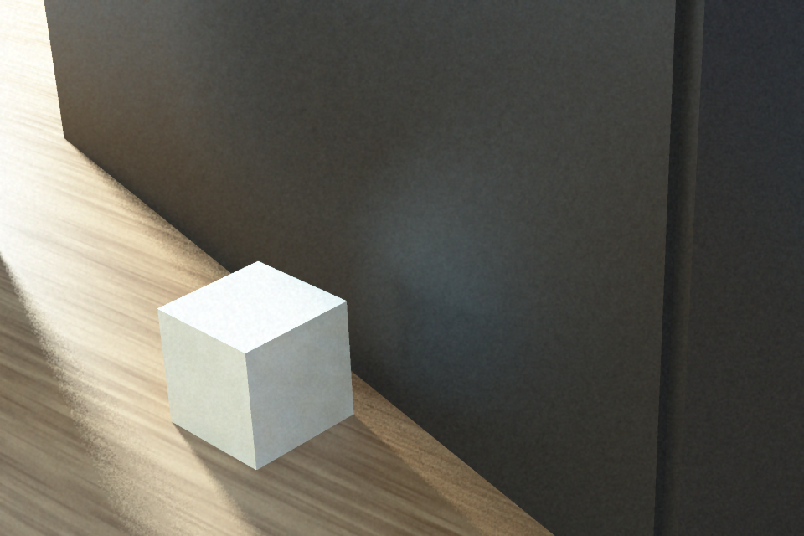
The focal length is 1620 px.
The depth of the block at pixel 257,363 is 57.0 cm.
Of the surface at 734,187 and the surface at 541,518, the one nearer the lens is the surface at 734,187.
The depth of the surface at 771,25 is 42.9 cm.
